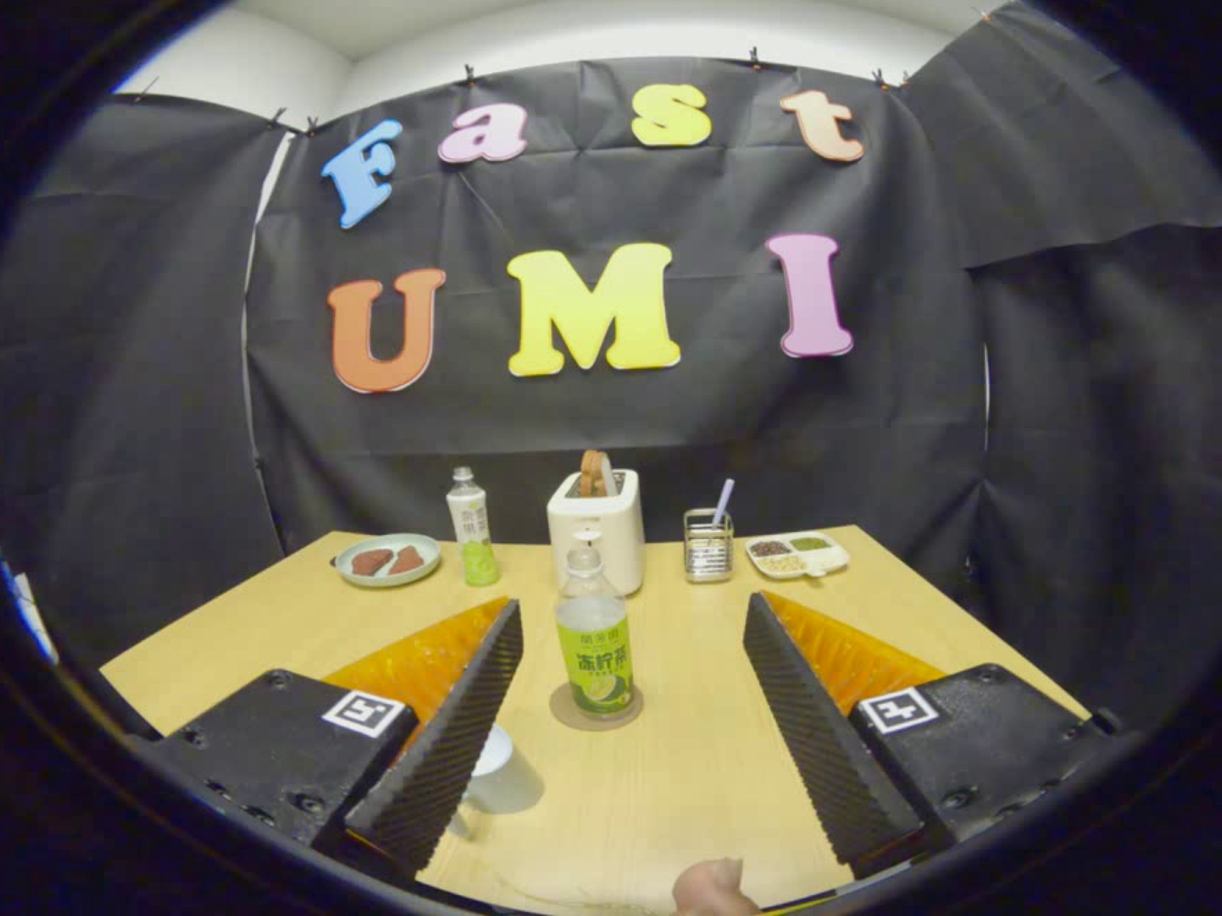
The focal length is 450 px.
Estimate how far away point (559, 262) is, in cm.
80.6
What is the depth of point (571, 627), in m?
0.311
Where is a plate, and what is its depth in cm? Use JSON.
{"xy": [390, 561], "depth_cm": 62.8}
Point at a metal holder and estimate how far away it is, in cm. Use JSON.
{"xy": [707, 542], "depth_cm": 61.1}
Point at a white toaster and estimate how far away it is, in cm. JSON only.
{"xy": [597, 521], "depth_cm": 56.5}
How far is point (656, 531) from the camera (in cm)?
85.6
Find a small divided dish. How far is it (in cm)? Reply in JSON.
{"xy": [797, 555], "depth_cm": 64.2}
